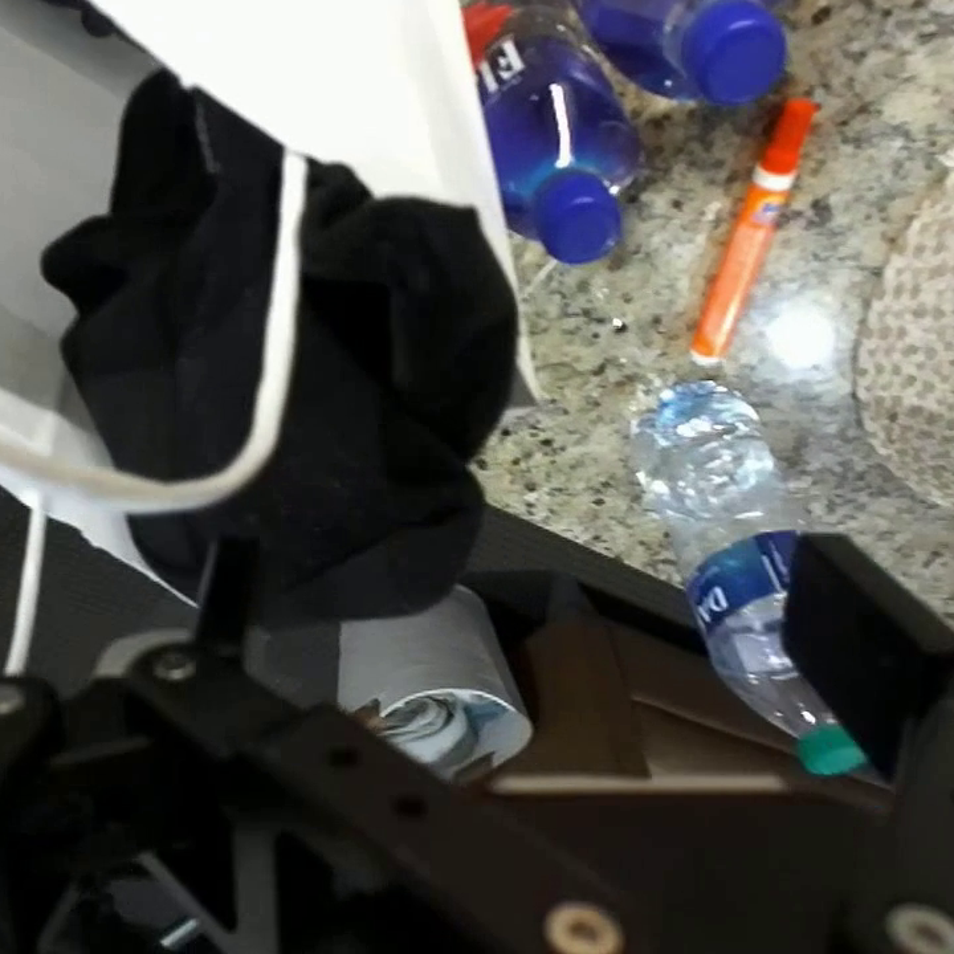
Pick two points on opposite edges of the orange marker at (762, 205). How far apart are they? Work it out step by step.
True size ≈ 12.7 cm
Endpoints: (702, 363), (803, 100)
Size in the image = √((803 − 702)² + (363 − 100)²) = 282 px
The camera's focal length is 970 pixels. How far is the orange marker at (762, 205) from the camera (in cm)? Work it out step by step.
Depth = focal length × true size / size in the image = 970 × 12.7 / 282 = 43.7 cm
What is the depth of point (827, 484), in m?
0.570
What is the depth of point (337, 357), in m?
0.188
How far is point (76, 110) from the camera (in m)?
0.390
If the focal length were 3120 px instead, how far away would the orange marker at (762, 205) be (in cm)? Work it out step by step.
Depth = focal length × true size / size in the image = 3120 × 12.7 / 282 = 140.5 cm
